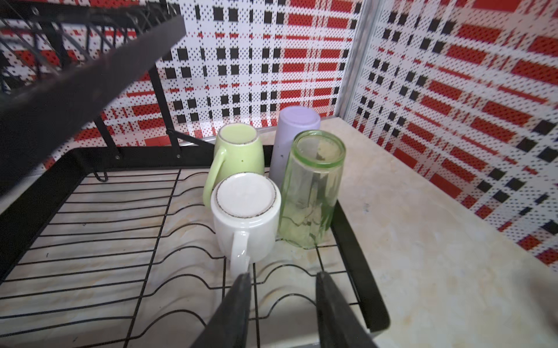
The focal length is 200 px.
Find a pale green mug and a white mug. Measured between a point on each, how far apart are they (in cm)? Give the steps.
Pale green mug: pixel (239, 150), depth ≈ 26.5 cm
White mug: pixel (246, 223), depth ≈ 20.6 cm
Offset across the image ≈ 8.0 cm
Depth offset = 26.5 - 20.6 = 5.9 cm
Distance = √(offset across the image² + depth offset²) = √(8.0² + 5.9²) = 9.9 cm
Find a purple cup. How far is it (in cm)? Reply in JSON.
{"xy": [297, 119], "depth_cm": 27.6}
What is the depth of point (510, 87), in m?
0.356
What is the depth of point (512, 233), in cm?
40.1
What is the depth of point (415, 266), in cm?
30.2
